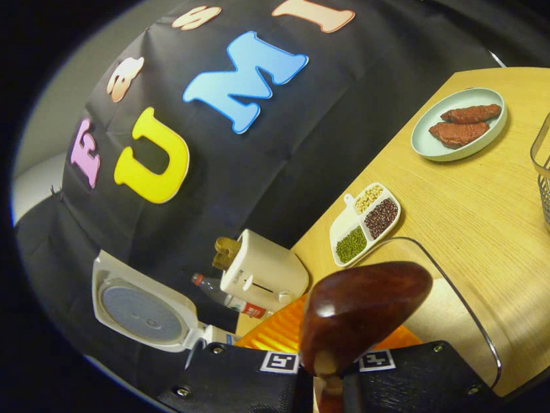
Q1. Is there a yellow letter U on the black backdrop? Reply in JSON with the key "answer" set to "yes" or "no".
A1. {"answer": "yes"}

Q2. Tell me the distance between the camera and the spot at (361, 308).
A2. Around 0.045 meters

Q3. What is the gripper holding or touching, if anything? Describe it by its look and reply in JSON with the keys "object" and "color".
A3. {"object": "glossy rounded handle-like object", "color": "dark reddish-brown"}

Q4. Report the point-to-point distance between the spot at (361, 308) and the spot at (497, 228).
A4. Around 0.220 meters

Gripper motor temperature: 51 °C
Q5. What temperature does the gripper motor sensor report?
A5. The gripper motor temperature is 51 °C.

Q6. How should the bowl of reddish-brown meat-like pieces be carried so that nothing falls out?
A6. Keep it level

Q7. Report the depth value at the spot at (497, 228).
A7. Around 0.127 meters

